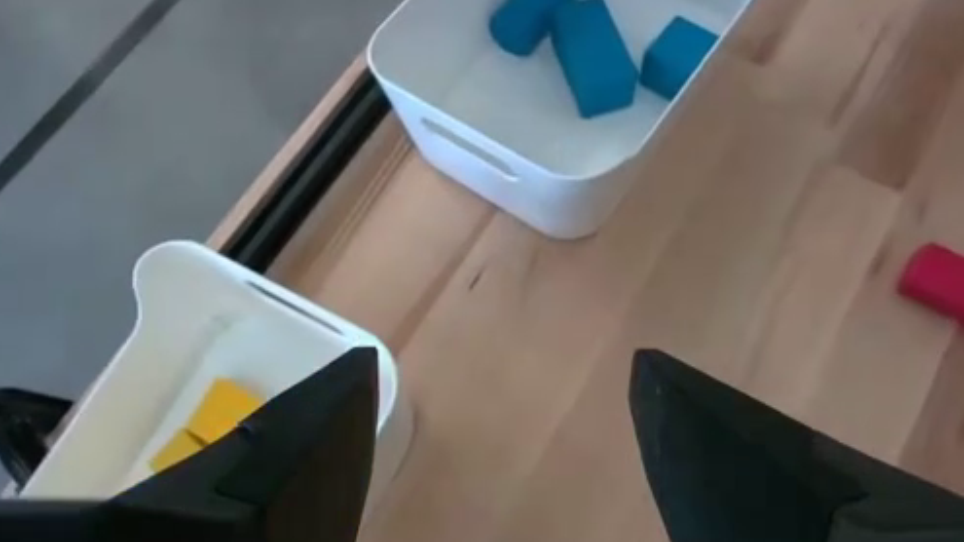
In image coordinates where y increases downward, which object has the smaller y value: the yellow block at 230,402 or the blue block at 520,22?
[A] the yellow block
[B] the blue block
B
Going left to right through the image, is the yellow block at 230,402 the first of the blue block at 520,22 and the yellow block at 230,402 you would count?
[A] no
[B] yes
B
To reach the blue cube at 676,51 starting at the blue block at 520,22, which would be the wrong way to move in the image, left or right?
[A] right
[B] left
B
